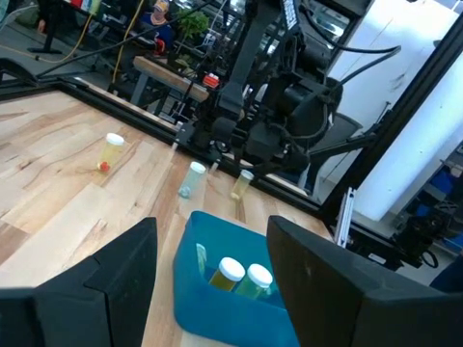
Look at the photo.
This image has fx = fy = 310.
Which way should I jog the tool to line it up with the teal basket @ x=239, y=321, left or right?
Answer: Right.
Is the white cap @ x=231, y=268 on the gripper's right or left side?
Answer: Right.
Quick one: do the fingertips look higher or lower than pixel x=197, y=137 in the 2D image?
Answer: Lower.
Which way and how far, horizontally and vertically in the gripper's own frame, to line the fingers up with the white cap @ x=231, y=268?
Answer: Right: 0.03 m / down: 0.14 m.
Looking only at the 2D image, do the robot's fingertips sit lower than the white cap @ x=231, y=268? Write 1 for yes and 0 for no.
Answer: 0.
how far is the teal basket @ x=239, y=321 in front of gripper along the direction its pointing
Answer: 0.14 m.
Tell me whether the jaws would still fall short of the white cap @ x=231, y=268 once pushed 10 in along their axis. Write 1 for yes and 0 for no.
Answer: 0
